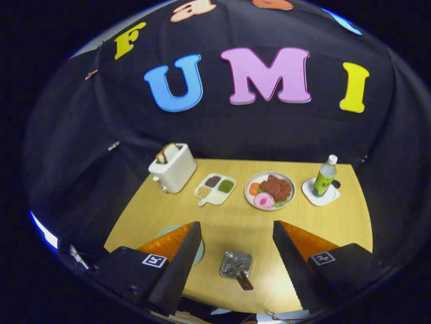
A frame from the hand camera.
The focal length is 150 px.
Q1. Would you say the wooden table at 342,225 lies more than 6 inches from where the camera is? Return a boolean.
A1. true

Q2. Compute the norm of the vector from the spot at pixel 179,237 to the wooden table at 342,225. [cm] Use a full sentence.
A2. The real-world distance between the spot at pixel 179,237 and the wooden table at 342,225 is approximately 53.3 centimetres.

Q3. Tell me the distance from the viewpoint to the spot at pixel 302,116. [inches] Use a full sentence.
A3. Looking through the camera, the spot at pixel 302,116 is about 20.9 inches away.

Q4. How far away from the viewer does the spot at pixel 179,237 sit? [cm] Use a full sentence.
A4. From the viewpoint of this photo, the spot at pixel 179,237 is 11.1 centimetres away.

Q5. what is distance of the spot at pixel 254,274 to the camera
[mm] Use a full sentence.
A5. Measured from the camera, the spot at pixel 254,274 is 295 millimetres away.

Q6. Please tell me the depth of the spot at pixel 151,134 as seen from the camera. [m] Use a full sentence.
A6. In camera coordinates, the spot at pixel 151,134 has a depth of 0.876 metres.

